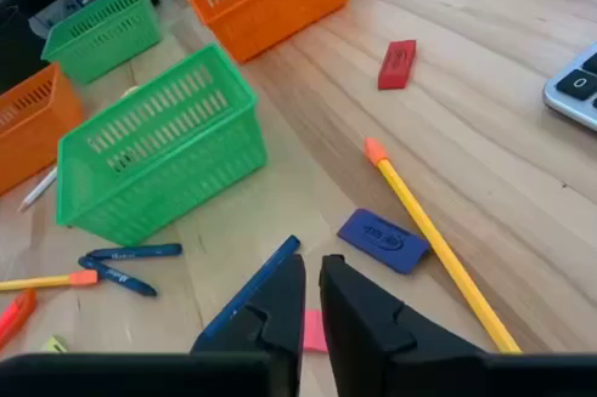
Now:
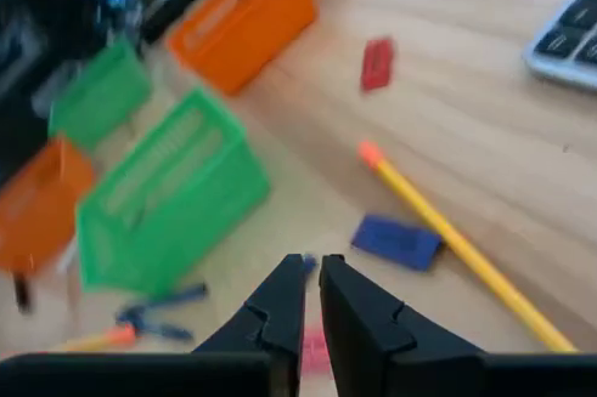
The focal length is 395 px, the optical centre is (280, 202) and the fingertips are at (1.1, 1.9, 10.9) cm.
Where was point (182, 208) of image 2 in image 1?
[176, 161]
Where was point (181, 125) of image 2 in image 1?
[185, 81]
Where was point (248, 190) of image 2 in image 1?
[245, 159]
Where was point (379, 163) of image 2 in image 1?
[381, 163]
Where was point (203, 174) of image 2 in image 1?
[202, 133]
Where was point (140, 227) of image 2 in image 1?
[125, 173]
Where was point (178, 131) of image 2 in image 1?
[180, 86]
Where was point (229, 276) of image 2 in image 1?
[206, 240]
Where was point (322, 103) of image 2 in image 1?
[334, 92]
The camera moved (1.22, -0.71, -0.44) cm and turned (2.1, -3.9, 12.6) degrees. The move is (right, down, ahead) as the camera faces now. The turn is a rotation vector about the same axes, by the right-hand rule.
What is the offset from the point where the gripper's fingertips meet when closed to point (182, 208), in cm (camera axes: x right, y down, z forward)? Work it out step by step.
Match in image 1: (176, 161)
Lens distortion: small
With the camera's turn undone = (176, 161) rotated by (-2.1, 3.9, -12.6) degrees = (200, 196)
Disparity in x = 200 - 182 = 18 px
Pixels from centre = 200 - 280 = -80 px
Depth = (focal length * move right - pixels from centre * move ahead) / disparity = (395 * 1.22 - (-80) * (-0.44)) / 18 = (481.9 - 35.2) / 18 = 446.7 / 18 = 24.8 cm
Right of the camera = (x - centre x) * depth / focal length = (182 - 280) * 24.8 / 395 = -6.2 cm
Down from the camera = (y - centre y) * depth / focal length = (208 - 202) * 24.8 / 395 = 0.4 cm
Offset = (right, down, depth) - fingertips = (-6.2, 0.4, 24.8) - (1.1, 1.9, 10.9) = (-7.3, -1.5, 13.9) cm
Between the fingers? no
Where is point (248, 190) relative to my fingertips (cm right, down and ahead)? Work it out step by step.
Match in image 1: (245, 159)
Lens distortion: small
With the camera's turn undone = (245, 159) rotated by (-2.1, 3.9, -12.6) degrees = (265, 179)
Disparity in x = 265 - 248 = 17 px
Pixels from centre = 265 - 280 = -15 px
Depth = (focal length * move right - pixels from centre * move ahead) / disparity = (395 * 1.22 - (-15) * (-0.44)) / 17 = (481.9 - 6.6) / 17 = 475.3 / 17 = 28.0 cm
Right of the camera = (x - centre x) * depth / focal length = (248 - 280) * 28.0 / 395 = -2.3 cm
Down from the camera = (y - centre y) * depth / focal length = (190 - 202) * 28.0 / 395 = -0.9 cm
Offset = (right, down, depth) - fingertips = (-2.3, -0.9, 28.0) - (1.1, 1.9, 10.9) = (-3.4, -2.8, 17.1) cm
Between the fingers? no
